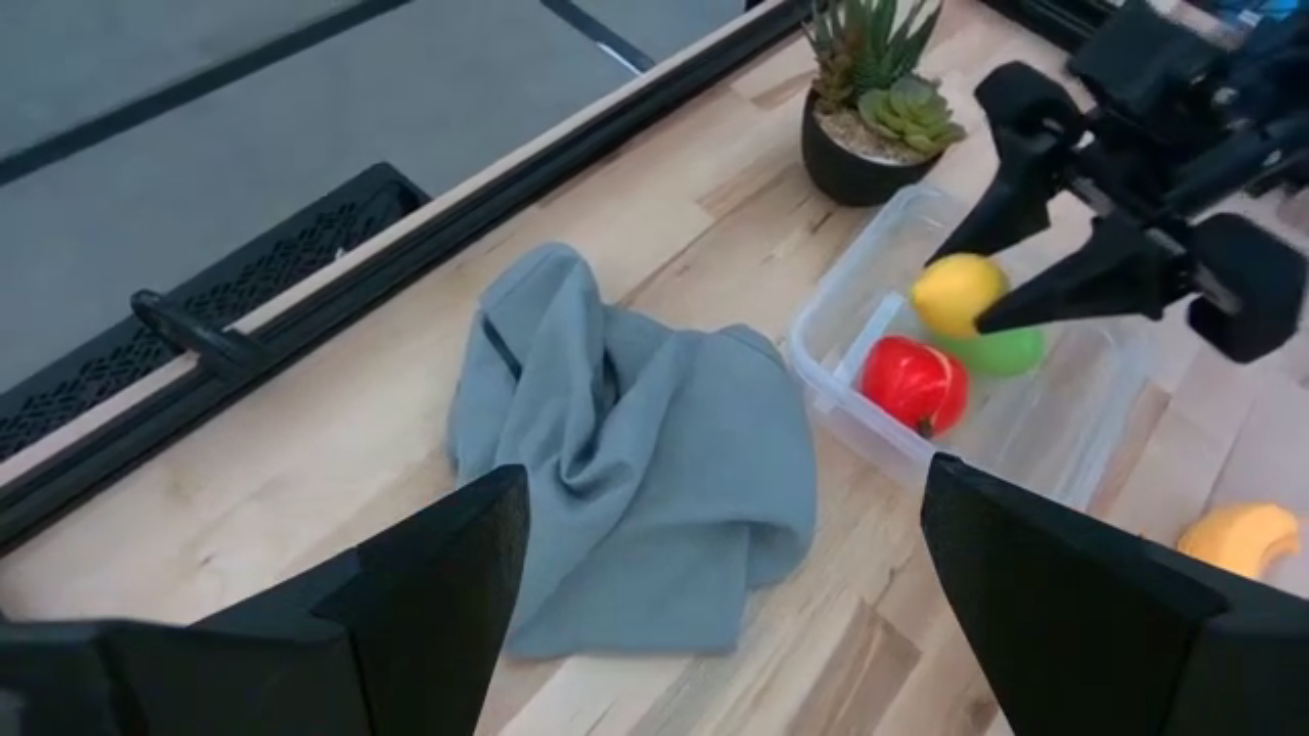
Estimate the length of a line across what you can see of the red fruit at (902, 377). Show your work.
True size ≈ 6.3 cm
Opposite edges: (865, 357), (964, 410)
Size in the image = √((964 - 865)² + (410 - 357)²) = 112 px
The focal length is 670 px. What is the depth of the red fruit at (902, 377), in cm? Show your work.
Distance from the camera = focal length × true size / size in the image = 670 × 6.3 / 112 = 37.7 cm
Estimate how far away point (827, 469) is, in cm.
38.7
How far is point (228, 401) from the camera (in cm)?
35.7
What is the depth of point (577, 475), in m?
0.30
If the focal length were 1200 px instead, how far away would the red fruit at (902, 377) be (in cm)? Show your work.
Distance from the camera = focal length × true size / size in the image = 1200 × 6.3 / 112 = 67.5 cm
